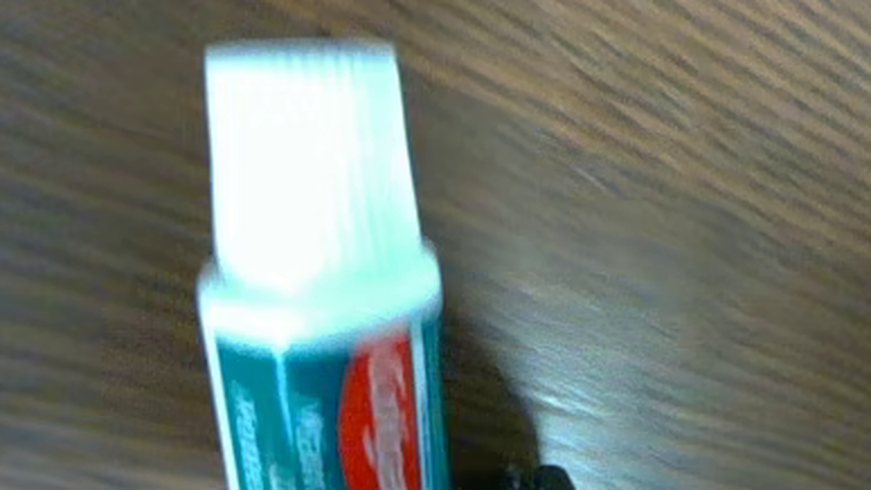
### Would the white cap make it through a 3cm-wide passage? Reply YES or NO.
YES

### Depth estimate for the white cap, please. Tell me briefly.
The camera depth at the white cap is 7.2cm.

